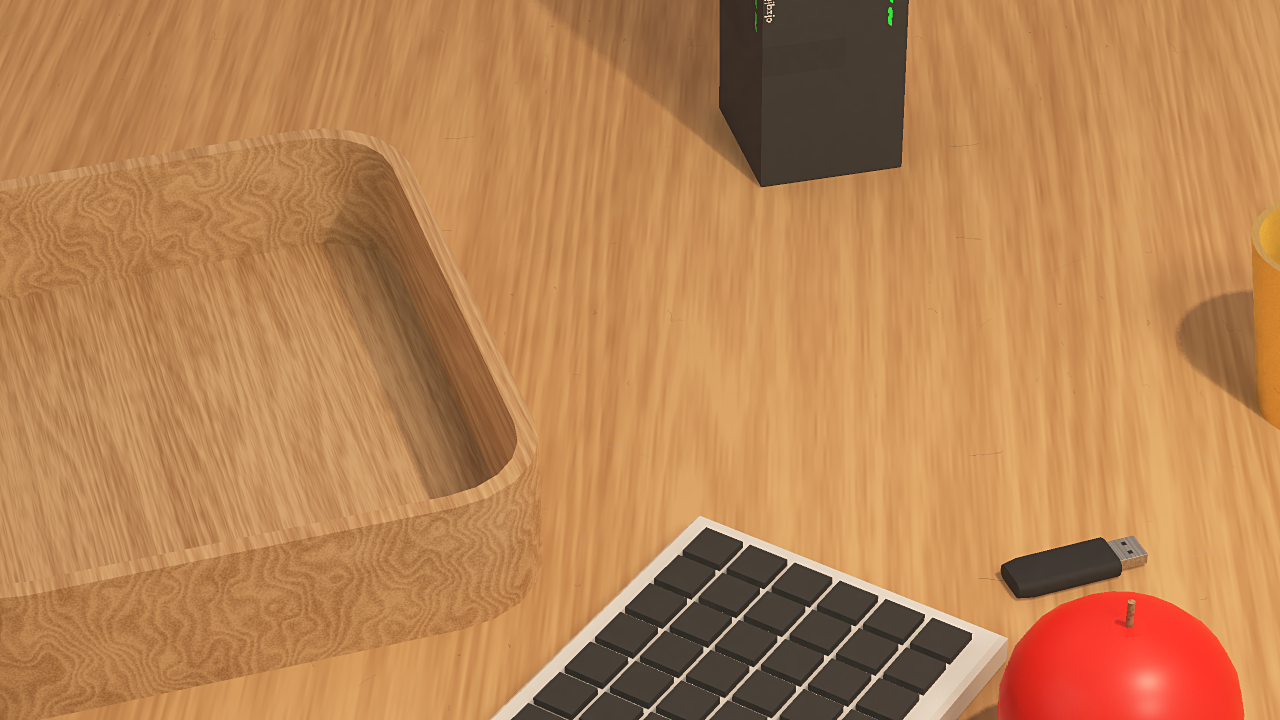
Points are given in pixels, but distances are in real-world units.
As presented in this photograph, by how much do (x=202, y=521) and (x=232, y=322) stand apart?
13.2 cm

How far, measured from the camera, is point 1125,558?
111.5 centimetres

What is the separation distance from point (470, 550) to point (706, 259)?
0.256m

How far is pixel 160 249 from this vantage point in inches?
50.28

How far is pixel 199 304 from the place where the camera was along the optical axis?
126.3cm

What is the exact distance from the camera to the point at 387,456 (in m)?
1.177

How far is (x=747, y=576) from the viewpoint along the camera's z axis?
1093mm

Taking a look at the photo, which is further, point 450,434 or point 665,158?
point 665,158

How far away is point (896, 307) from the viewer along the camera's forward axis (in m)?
1.260

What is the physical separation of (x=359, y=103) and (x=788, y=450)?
1.073 feet

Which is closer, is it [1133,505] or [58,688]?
[58,688]

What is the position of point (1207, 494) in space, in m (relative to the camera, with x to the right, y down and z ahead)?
(0.217, 0.051, 1.155)

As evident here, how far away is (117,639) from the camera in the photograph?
105.1 centimetres

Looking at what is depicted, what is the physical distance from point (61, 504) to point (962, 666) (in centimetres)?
35.1

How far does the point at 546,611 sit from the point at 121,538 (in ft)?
0.544

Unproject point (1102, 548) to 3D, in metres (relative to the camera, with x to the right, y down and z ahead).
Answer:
(0.171, 0.070, 1.118)

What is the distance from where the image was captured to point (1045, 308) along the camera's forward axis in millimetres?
1258

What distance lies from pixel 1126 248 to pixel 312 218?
13.69 inches

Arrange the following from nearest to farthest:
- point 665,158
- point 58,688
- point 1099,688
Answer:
point 1099,688, point 58,688, point 665,158

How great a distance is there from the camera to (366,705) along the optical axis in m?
1.064

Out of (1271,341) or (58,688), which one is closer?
(58,688)

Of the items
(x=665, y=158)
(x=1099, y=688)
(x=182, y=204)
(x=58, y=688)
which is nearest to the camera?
(x=1099, y=688)

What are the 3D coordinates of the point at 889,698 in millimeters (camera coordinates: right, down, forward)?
(86, 116, 1039)
